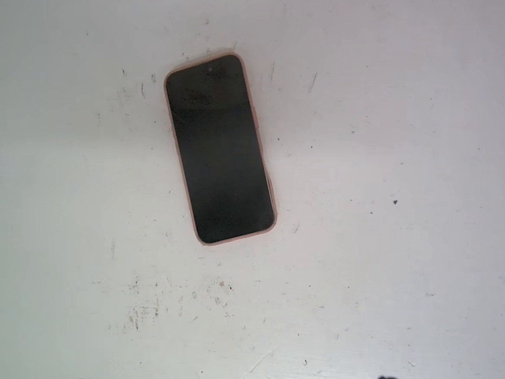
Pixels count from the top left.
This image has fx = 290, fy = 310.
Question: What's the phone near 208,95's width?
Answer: A grasp on the phone near 208,95 requires a jaw opening of about 7 centimetres.

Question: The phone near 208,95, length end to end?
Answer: At its longest, the phone near 208,95 measures roughly 15 centimetres.

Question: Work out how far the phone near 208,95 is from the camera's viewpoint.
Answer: The camera's distance to the phone near 208,95 comes out to 25 centimetres.

